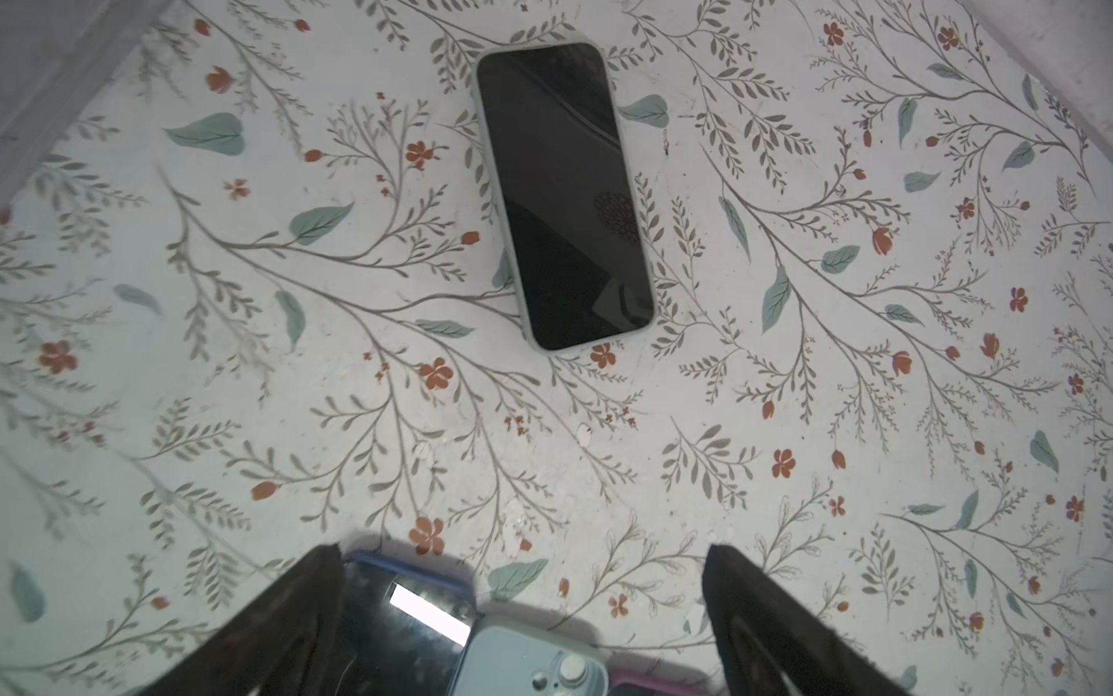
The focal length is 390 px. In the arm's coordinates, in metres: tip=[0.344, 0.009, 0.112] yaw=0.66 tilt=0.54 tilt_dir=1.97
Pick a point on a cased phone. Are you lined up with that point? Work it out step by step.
Cased phone: at (563, 193)
Where the gripper would land: (487, 462)
Gap right in the image: about 0.039 m
Gap up in the image: about 0.132 m
Image right, in the arm's axes = (cos(yaw), sin(yaw)) = (cos(0.66), sin(0.66)) = (0.790, 0.613)
Image up, in the arm's axes = (-sin(yaw), cos(yaw)) = (-0.613, 0.790)
Move = gap right * image right + gap up * image up = 0.039 * (0.790, 0.613) + 0.132 * (-0.613, 0.790) = (-0.050, 0.128) m
Goal = tip + move = (0.344, 0.009) + (-0.050, 0.128) = (0.294, 0.137) m
Length of the move = sqrt((-0.050)^2 + 0.128^2) = 0.137 m
Lined up (within 0.02 m)? 0.137 >= 0.02, so no
